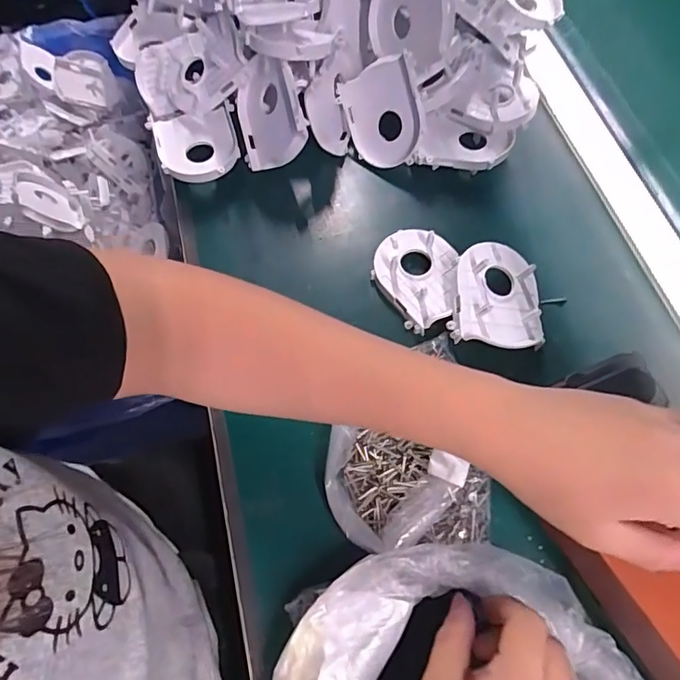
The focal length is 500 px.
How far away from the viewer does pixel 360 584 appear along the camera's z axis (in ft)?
0.883

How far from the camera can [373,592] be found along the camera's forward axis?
267 mm

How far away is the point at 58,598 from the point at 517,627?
204 mm

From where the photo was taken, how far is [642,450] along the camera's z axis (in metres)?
0.222

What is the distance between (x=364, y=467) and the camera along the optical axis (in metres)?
0.326

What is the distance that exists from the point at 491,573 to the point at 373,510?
7.6 cm

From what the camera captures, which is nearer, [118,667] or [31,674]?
[31,674]

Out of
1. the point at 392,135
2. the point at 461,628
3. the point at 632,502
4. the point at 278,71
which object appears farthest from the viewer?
the point at 392,135

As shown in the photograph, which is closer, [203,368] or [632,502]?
[632,502]

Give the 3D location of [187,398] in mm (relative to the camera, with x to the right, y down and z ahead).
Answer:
(-87, 34, 283)

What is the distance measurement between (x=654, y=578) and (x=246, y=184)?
38.6 centimetres

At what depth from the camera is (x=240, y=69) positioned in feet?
1.290

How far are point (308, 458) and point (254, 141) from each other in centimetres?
26.7

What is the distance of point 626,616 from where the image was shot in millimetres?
283

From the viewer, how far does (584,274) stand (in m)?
0.383

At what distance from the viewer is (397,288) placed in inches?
14.71

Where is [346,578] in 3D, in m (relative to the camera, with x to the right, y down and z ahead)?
(0.004, 0.131, 0.273)

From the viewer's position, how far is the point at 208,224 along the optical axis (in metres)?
0.434

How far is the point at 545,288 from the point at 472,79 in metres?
0.189

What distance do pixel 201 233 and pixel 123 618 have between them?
0.298 metres

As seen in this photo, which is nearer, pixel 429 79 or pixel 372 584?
pixel 372 584

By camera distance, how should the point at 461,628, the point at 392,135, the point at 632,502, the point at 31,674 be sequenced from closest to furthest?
the point at 31,674
the point at 632,502
the point at 461,628
the point at 392,135

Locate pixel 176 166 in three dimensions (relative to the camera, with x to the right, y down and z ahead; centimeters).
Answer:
(-13.3, -14.1, 40.5)
